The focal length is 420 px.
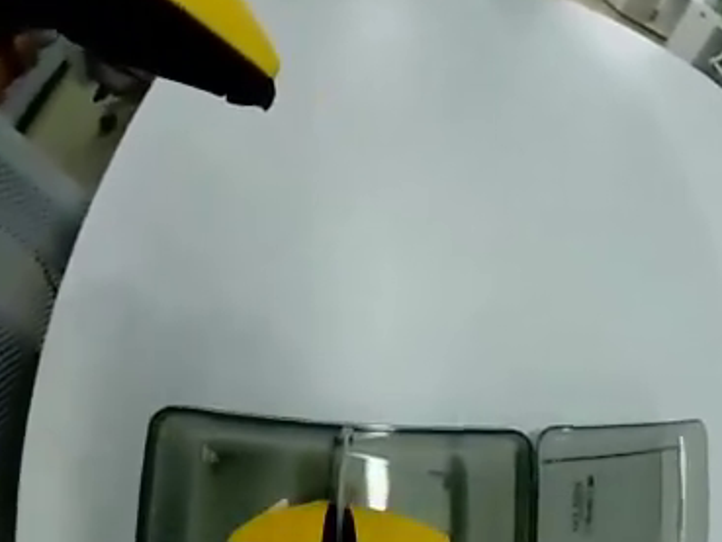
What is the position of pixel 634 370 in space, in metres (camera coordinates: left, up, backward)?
(-0.149, -0.049, -0.183)

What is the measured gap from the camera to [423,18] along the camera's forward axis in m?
0.34

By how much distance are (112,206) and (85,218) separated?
2.0 cm

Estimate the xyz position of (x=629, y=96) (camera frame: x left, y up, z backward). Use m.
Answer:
(-0.283, 0.193, -0.345)

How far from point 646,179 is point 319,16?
30.1 centimetres

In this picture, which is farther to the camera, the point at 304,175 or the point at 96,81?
the point at 96,81

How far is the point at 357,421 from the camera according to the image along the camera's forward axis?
15.3cm

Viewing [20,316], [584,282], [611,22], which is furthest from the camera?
[611,22]

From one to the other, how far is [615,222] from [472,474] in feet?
0.62

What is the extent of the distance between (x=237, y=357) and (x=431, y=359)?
8.1 centimetres

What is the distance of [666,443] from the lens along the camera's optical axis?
0.447 feet

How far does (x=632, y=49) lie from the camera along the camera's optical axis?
1.463ft

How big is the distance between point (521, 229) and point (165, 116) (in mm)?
221

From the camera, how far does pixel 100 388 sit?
0.468 ft

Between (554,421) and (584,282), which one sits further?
(584,282)

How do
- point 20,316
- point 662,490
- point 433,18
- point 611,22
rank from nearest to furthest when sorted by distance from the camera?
point 662,490, point 20,316, point 433,18, point 611,22

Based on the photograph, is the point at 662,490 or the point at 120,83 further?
the point at 120,83

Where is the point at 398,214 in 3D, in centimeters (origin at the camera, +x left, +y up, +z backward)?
(-1.9, 2.9, -20.6)

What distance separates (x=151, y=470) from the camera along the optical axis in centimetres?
9.2

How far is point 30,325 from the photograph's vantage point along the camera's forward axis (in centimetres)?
16.3

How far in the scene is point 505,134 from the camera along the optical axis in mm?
257

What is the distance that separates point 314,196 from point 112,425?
0.14m

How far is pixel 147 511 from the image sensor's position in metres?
0.09
